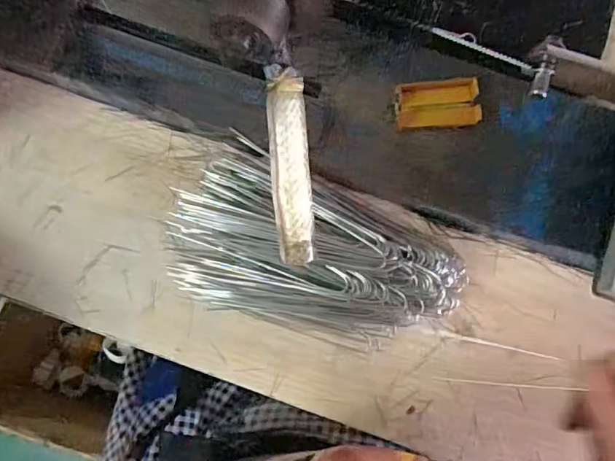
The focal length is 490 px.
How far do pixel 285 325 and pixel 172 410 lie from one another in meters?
0.130

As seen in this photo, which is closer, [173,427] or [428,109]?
[428,109]

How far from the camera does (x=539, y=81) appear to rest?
0.725 ft

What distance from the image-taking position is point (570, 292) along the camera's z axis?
0.361 metres

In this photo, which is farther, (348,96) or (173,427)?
(173,427)

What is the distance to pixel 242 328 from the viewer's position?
0.353 meters

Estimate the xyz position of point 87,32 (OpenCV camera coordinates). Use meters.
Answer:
(-0.151, -0.136, 0.338)

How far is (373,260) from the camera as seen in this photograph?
0.319m

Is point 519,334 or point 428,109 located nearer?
point 428,109

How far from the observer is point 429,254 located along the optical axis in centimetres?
33.8

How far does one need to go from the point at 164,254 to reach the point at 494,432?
26.8 centimetres

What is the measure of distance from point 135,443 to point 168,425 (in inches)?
1.22

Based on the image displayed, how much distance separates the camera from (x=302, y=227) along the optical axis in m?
0.237

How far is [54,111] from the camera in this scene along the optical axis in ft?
1.206

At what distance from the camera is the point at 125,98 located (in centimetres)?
35.5

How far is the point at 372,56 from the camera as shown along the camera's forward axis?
0.327 meters

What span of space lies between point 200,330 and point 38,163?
17.5cm

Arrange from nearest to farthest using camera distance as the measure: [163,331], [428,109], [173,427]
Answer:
[428,109] → [163,331] → [173,427]

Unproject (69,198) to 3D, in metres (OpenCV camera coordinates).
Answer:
(-0.178, -0.024, 0.369)

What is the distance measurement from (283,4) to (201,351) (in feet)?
0.789

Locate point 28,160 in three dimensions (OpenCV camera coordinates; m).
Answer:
(-0.209, -0.052, 0.368)

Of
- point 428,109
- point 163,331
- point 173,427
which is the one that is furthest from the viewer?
point 173,427
